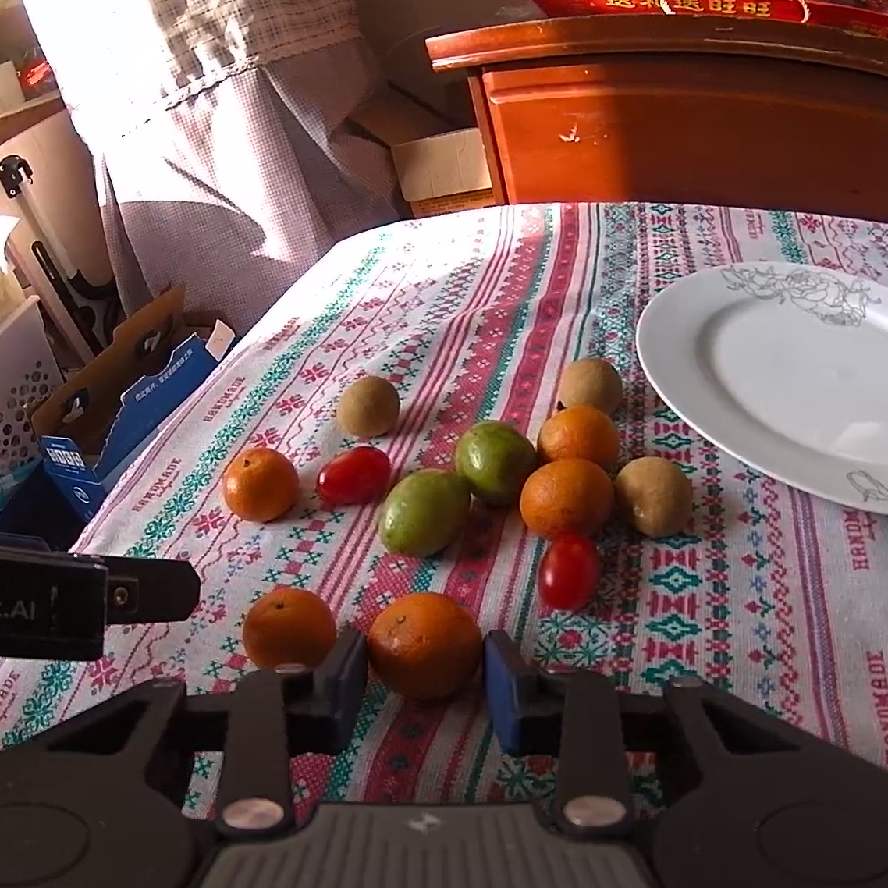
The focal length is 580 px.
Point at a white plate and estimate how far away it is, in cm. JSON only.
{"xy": [822, 388], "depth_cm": 21.5}
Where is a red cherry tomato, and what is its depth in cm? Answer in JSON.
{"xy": [353, 474], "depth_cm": 23.3}
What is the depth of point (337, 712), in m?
0.097
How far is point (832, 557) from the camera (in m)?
0.162
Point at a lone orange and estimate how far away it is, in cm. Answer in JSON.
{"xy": [260, 484], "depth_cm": 23.1}
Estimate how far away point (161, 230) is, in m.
0.569
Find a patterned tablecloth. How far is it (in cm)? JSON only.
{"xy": [783, 607], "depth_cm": 15.7}
